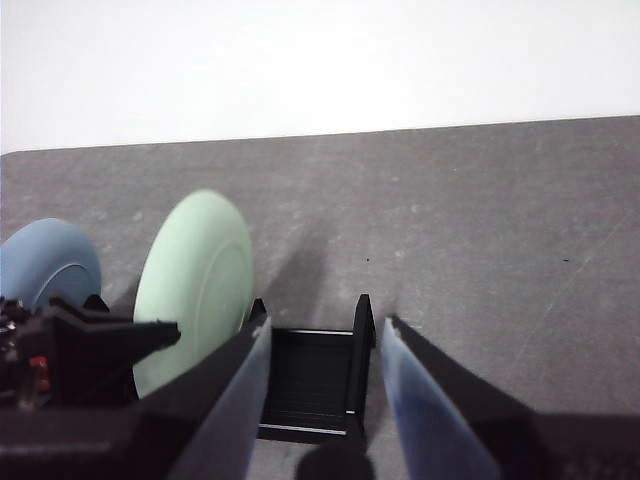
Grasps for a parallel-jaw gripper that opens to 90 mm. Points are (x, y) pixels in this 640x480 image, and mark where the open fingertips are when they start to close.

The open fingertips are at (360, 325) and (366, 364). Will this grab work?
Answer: No

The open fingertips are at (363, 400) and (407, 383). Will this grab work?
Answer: No

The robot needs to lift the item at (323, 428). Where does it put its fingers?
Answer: [[342, 352], [383, 336]]

